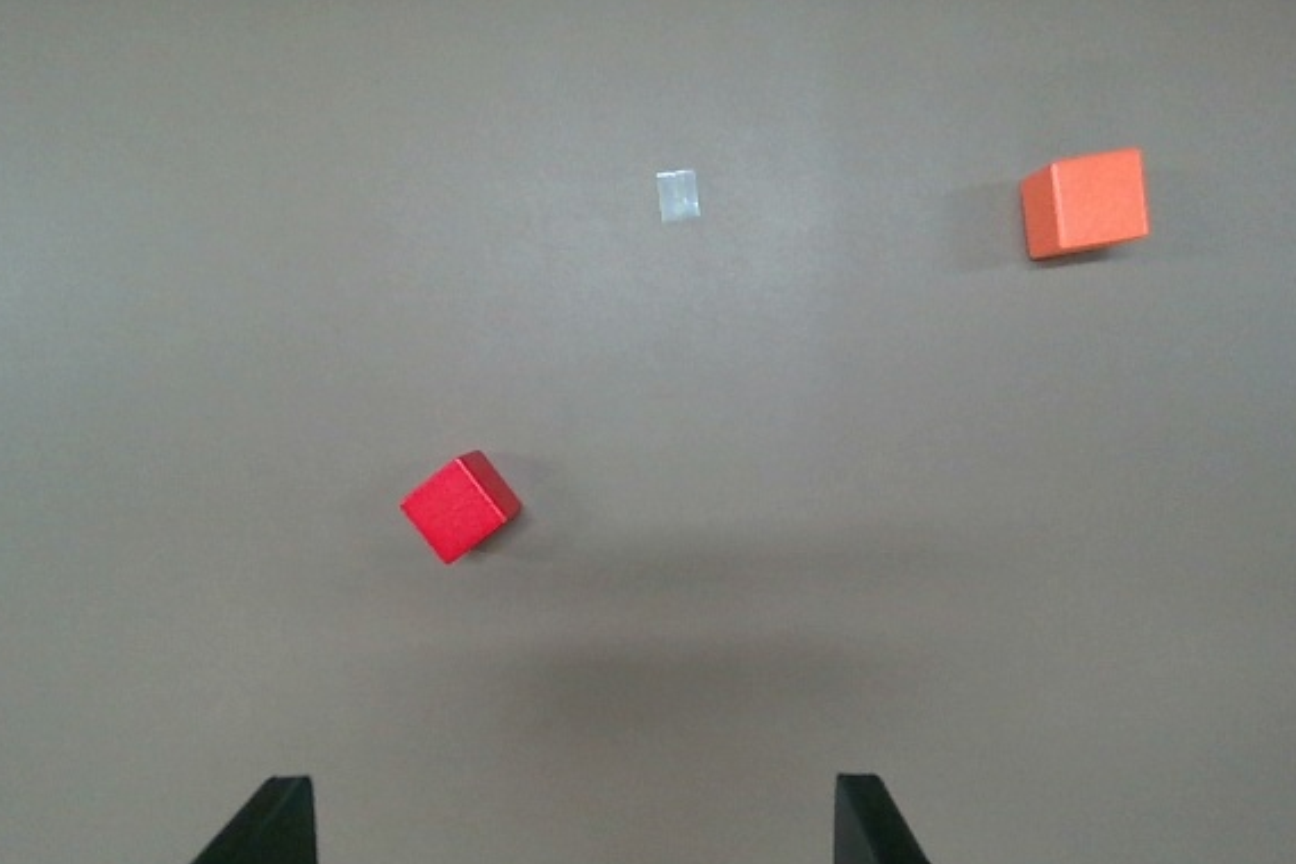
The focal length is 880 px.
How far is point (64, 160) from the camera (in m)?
0.574
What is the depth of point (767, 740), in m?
0.586
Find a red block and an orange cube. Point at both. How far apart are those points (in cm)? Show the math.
Red block: at (467, 499), depth: about 52.8 cm
Orange cube: at (1083, 201), depth: about 49.6 cm
Gap across the image: about 39.3 cm
Depth gap = 52.8 - 49.6 = 3.2 cm
Distance = sqrt(gap across the image^2 + depth gap^2) = sqrt(39.3^2 + 3.2^2) = 39.4 cm
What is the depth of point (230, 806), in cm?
61.6
